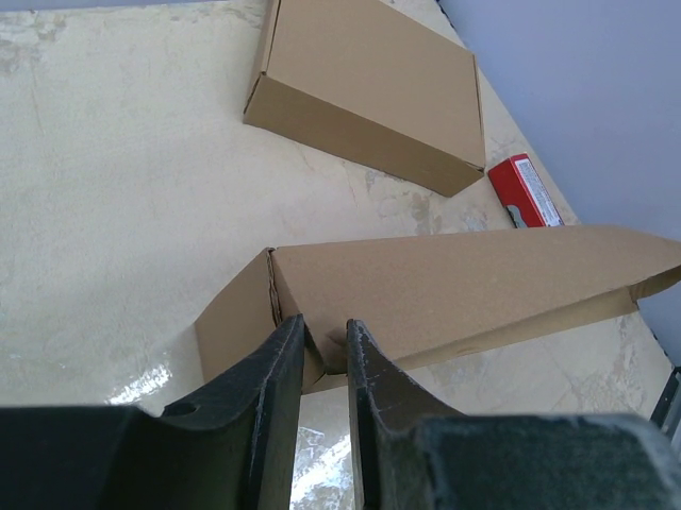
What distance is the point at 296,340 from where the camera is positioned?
0.122 meters

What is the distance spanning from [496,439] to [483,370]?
0.445m

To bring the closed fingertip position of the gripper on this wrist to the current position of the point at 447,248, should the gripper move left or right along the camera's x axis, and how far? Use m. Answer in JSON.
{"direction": "right", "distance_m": 0.057}

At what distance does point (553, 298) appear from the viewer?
193 mm

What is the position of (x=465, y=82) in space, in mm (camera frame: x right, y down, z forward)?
(143, -214, 500)

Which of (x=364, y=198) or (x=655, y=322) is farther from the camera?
(x=655, y=322)

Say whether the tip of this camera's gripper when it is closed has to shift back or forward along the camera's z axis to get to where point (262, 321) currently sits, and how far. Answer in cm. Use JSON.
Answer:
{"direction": "forward", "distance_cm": 3.3}

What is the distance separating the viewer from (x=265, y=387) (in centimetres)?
8.5

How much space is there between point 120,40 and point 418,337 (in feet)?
1.290

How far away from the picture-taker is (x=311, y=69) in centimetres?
38.7

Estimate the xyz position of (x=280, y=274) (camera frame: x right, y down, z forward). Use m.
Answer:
(-0.027, 0.006, 0.166)

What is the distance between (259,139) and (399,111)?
0.146 meters

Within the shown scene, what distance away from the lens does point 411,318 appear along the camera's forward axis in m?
0.163

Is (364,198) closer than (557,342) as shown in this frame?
Yes

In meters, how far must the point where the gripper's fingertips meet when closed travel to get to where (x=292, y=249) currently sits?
0.042

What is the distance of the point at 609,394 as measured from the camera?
20.79 inches

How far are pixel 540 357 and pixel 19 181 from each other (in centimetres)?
53.5

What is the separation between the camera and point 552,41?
61.9cm

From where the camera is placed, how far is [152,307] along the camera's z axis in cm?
31.1

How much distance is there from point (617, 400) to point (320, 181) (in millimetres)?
474

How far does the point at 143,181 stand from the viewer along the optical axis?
1.119 ft

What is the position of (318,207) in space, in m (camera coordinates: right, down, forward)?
(-0.029, -0.051, 0.414)

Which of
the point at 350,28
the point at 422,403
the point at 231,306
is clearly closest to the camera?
the point at 422,403

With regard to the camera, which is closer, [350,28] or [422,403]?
[422,403]

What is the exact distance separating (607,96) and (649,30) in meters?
0.088

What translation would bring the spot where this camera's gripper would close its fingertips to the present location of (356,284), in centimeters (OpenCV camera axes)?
(1.2, -1.4, 2.0)

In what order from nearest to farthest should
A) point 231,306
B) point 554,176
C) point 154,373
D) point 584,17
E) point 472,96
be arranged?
point 231,306 < point 154,373 < point 472,96 < point 584,17 < point 554,176
